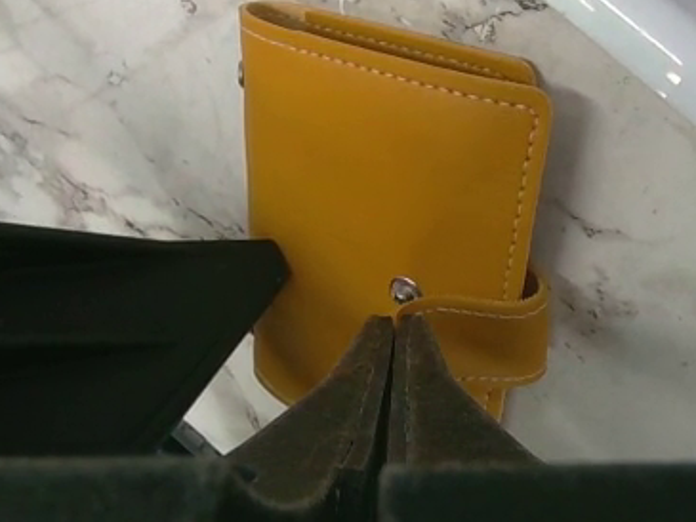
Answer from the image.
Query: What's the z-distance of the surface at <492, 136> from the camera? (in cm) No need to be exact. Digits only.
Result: 13
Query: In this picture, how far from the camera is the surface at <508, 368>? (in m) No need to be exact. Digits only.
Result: 0.15
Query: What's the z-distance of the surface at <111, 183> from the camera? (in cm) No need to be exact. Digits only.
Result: 25
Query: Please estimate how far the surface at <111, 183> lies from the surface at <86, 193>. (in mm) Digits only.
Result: 18
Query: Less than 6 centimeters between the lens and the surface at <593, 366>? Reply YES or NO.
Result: NO.
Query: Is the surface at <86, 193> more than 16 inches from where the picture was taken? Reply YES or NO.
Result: NO.
